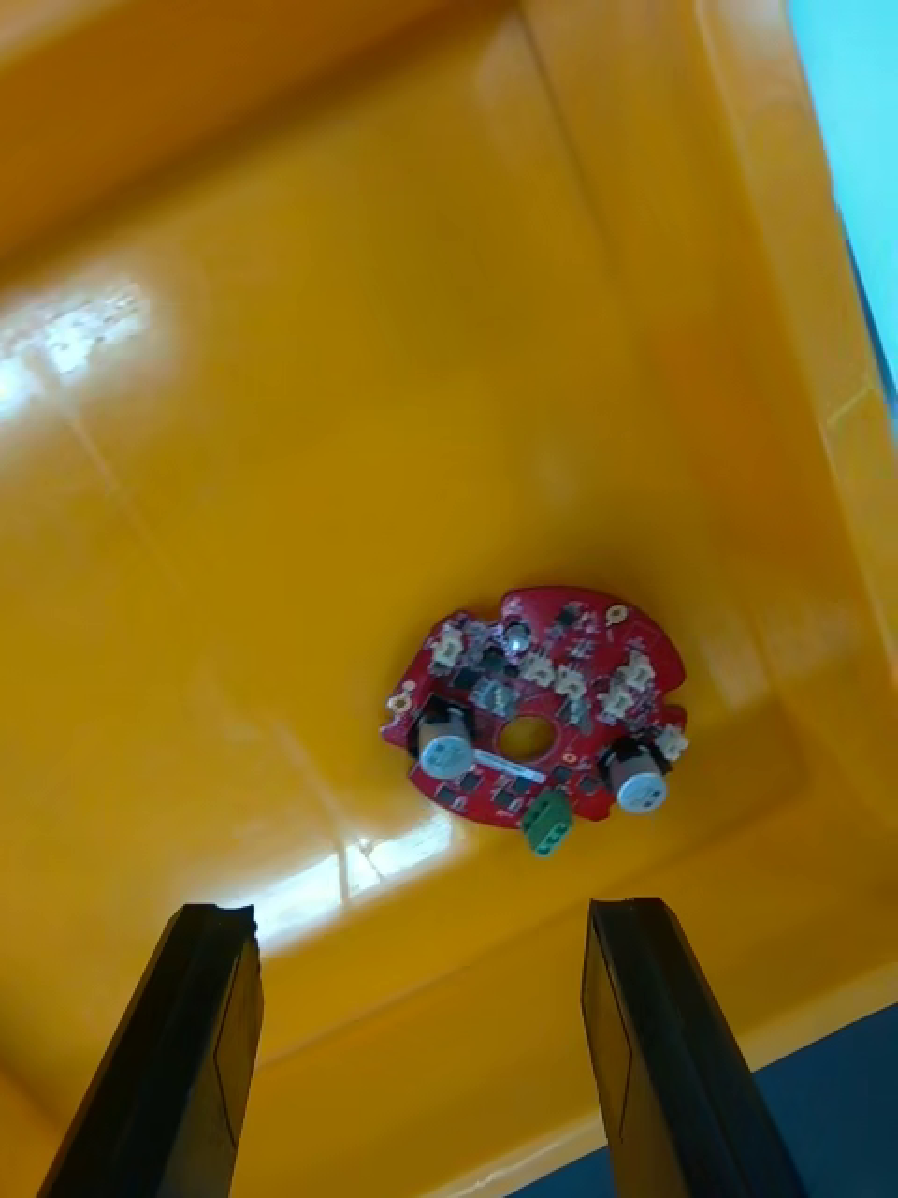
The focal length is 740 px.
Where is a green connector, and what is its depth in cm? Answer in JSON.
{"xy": [547, 820], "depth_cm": 23.4}
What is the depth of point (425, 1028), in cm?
25.9
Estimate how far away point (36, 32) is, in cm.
11.7
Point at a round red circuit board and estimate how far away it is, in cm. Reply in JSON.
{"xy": [593, 671], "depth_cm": 22.2}
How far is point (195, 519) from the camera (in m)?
0.206
